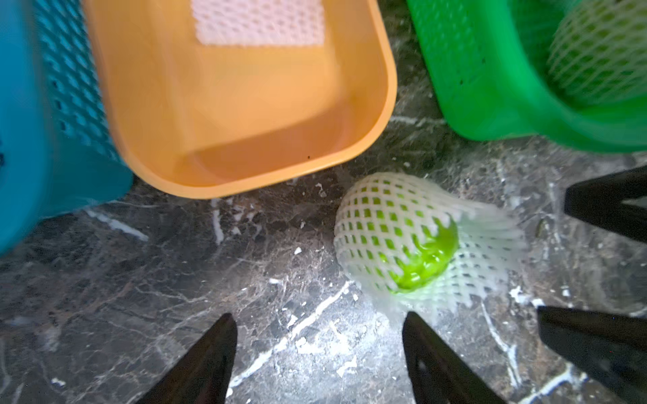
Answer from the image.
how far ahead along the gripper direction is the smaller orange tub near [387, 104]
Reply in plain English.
Looks like 3.1 inches.
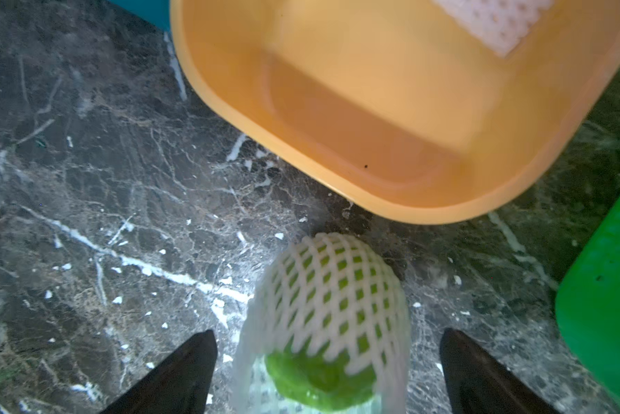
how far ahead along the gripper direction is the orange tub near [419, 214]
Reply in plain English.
Looks like 0.5 inches.
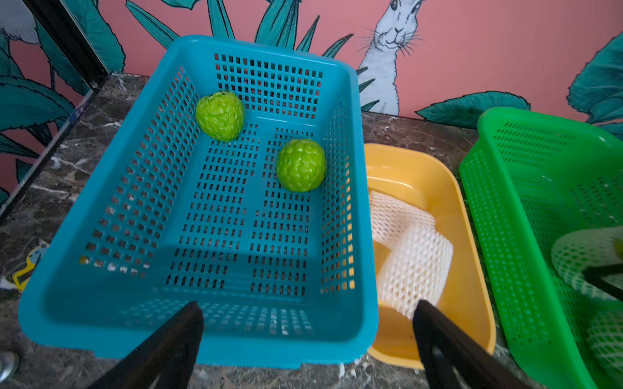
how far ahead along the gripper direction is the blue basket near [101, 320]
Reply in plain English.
Looks like 1.5 inches.
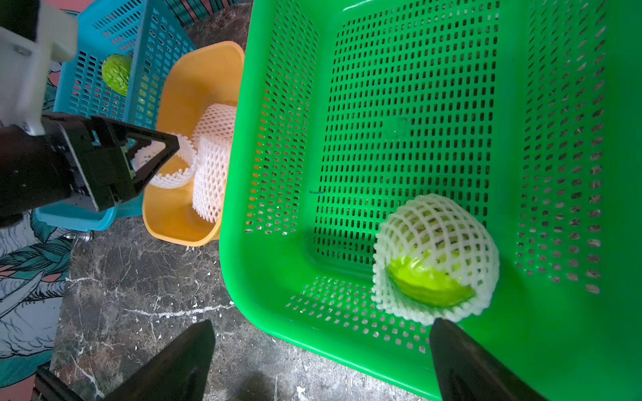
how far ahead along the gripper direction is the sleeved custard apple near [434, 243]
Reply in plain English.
Looks like 2.2 inches.
